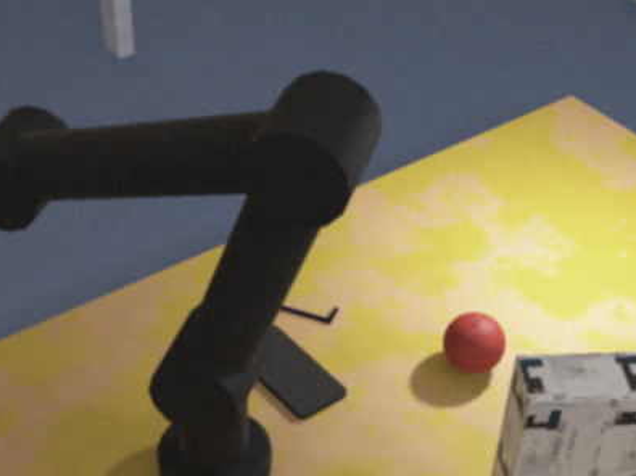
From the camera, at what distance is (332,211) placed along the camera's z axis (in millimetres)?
934

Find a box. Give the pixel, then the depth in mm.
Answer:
(604, 471), 1012 mm

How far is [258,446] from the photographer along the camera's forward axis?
1241 mm

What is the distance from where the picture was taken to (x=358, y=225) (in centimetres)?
160.9

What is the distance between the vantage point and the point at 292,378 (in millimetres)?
1360

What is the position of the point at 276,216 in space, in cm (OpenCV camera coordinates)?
(-3.4, -1.8, 95.4)

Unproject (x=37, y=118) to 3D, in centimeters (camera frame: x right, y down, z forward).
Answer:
(-29.3, -12.5, 123.1)

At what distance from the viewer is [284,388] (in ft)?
4.421

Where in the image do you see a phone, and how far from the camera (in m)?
[298,378], 1.361 m

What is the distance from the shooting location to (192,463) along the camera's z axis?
3.982ft

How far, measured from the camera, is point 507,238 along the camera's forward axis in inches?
62.94

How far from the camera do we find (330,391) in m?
1.346
